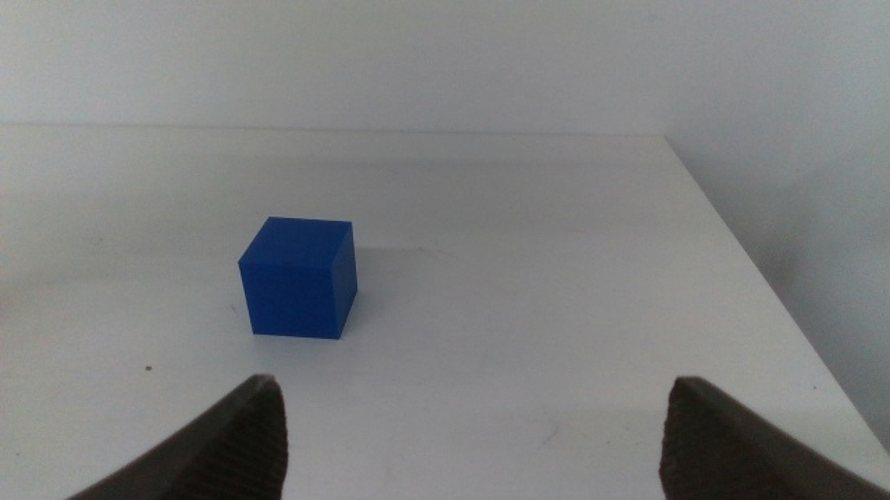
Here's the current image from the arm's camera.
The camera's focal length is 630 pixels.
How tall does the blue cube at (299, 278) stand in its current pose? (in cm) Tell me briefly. It's 5.2cm tall.
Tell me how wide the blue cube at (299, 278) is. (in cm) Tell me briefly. It measures about 7.1cm.
